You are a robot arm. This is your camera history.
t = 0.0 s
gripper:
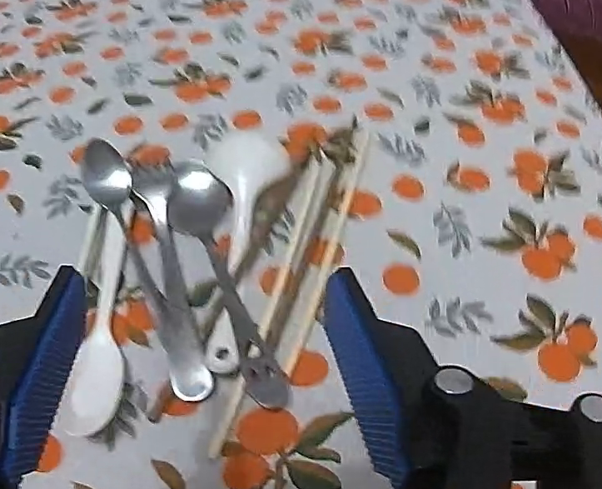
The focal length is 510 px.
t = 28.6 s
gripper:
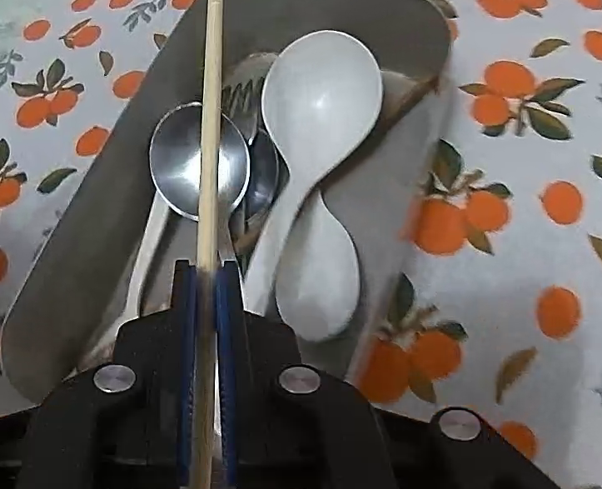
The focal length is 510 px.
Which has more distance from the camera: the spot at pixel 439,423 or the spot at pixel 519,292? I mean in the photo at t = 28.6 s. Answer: The spot at pixel 519,292
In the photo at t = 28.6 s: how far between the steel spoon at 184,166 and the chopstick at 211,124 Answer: Approximately 7.5 cm
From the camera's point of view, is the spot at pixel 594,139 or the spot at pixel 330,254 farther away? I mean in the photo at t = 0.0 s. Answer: The spot at pixel 594,139
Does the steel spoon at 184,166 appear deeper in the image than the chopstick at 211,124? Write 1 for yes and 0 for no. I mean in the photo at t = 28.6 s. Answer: 1
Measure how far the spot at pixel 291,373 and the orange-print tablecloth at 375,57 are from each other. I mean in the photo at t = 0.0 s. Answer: Approximately 28.9 cm
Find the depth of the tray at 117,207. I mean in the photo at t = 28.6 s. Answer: Approximately 21.1 cm
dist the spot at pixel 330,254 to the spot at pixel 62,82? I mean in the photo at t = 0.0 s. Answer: Approximately 27.7 cm
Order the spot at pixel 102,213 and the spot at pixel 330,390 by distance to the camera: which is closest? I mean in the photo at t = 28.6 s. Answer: The spot at pixel 330,390
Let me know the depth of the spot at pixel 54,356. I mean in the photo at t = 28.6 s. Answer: Approximately 19.3 cm
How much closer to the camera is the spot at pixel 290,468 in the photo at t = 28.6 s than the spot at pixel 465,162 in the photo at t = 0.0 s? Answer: 26.7 cm
